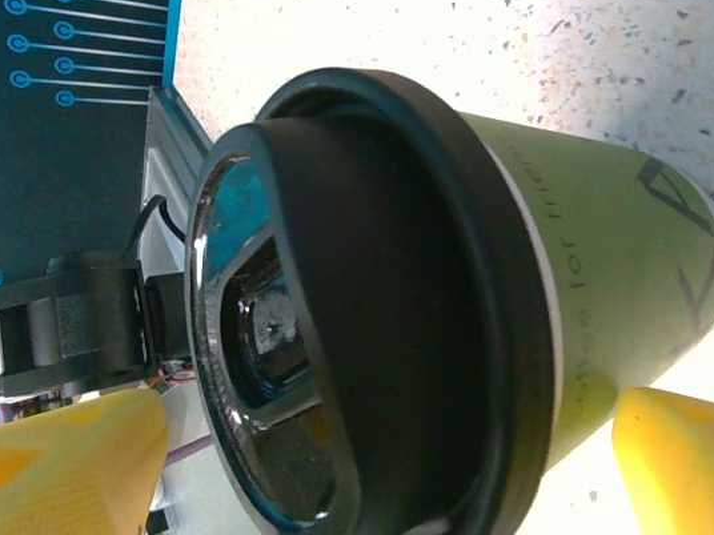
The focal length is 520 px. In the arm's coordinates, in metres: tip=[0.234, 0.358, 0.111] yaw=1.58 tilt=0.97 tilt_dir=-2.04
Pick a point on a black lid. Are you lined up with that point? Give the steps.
Black lid: at (370, 322)
Spot straight below the gripper: (388, 414)
Error right in the image ≈ 0.020 m (as if seen from straight overhead; perspective puts the point's pixel left of the landing spot)
Error up in the image ≈ 0.023 m
Image right, in the arm's axes = (cos(yaw), sin(yaw)) = (cos(1.58), sin(1.58)) = (-0.009, 1.000)
Image up, in the arm's axes = (-sin(yaw), cos(yaw)) = (-1.000, -0.009)
Move = error right × image right + error up × image up = 0.020 × (-0.009, 1.000) + 0.023 × (-1.000, -0.009) = (-0.023, 0.020) m
New position = tip + move = (0.234, 0.358) + (-0.023, 0.020) = (0.211, 0.378) m
Length of the move = √((-0.023)² + 0.020²) = 0.030 m
Lined up (within 0.02 m)? 0.030 ≥ 0.02, so no
